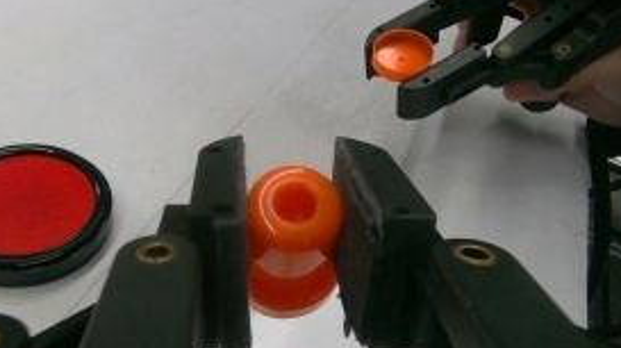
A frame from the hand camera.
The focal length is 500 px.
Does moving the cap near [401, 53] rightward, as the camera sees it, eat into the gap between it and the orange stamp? no
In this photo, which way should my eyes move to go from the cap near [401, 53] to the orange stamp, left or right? left
